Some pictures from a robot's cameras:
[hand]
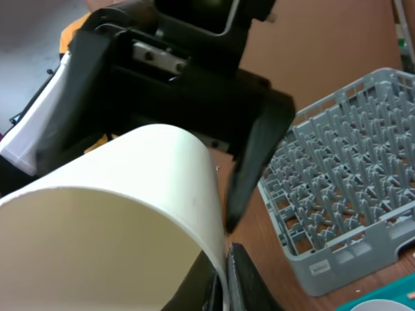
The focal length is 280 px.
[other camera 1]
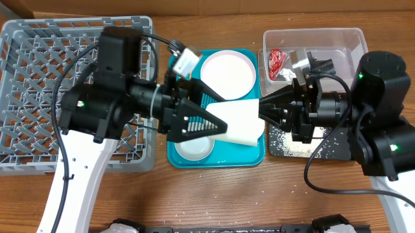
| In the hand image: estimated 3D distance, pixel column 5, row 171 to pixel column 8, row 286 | 30.4 centimeters. |
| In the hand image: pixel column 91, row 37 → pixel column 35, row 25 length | 480.9 centimeters. |
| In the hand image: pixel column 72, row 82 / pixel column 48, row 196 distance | 5.9 centimeters. |
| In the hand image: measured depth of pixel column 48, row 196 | 9.8 centimeters. |
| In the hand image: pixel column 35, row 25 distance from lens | 398.5 centimeters. |
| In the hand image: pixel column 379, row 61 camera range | 91.2 centimeters. |
